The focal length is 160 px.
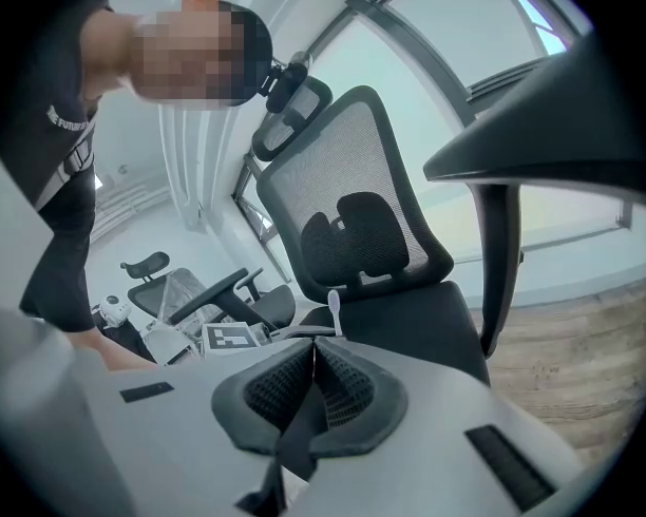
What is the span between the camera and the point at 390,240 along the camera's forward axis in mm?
375

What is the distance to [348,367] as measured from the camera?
69 mm

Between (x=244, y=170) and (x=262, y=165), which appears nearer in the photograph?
(x=262, y=165)

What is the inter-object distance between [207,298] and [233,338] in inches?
10.79

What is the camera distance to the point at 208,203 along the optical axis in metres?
2.30

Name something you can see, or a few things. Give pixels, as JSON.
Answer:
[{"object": "toothbrush", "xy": [334, 312]}]

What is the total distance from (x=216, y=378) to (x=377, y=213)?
1.310 feet

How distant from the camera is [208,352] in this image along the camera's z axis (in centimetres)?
11.6

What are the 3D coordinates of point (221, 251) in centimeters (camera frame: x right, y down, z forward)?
(-188.9, -12.8, 264.5)

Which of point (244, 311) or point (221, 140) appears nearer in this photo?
point (244, 311)

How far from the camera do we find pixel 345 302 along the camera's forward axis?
21.28 inches

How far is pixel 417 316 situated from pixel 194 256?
332.0 centimetres

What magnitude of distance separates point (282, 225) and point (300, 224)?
8.5 cm

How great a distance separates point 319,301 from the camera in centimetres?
57.6

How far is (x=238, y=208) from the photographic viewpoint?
7.429ft

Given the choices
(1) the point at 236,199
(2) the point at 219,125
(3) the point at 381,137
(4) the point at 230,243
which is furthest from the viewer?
(4) the point at 230,243

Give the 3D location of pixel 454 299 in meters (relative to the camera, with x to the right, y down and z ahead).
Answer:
(0.283, 0.087, 0.285)

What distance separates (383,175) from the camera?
0.35 metres
